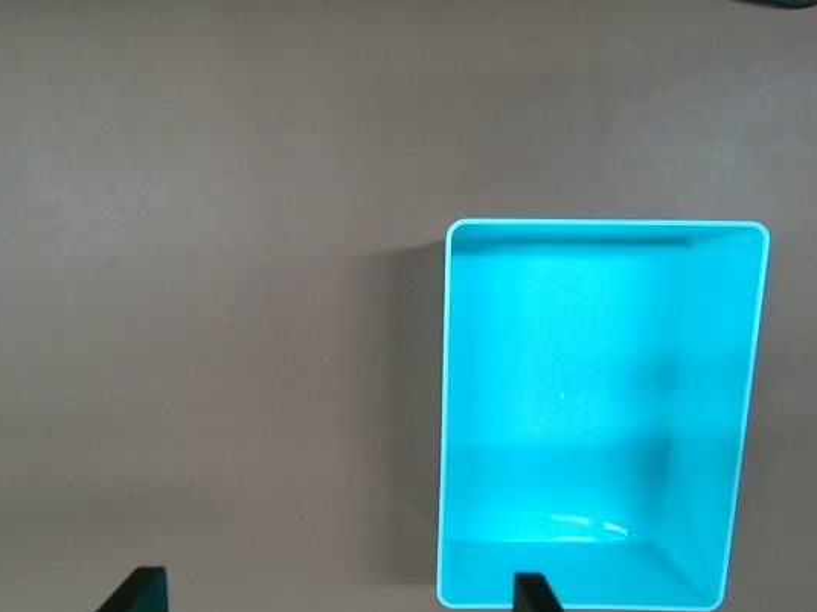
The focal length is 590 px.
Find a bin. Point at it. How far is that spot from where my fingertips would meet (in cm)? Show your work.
Where the fingertips would meet: at (345, 582), depth ~ 16.4 cm
Bin: at (740, 410), depth ~ 46.1 cm
Forward = object depth - fingertip depth = 46.1 - 16.4 = 29.7 cm
Right of the fingertips ~ 29.0 cm
Down from the fingertips ~ -2.6 cm
Distance = sqrt(forward**2 + right**2 + down**2) = sqrt(29.7**2 + 29.0**2 + (-2.6)**2) = 41.6 cm
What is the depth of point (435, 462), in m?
0.577
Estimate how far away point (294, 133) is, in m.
0.523
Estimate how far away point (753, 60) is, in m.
0.503
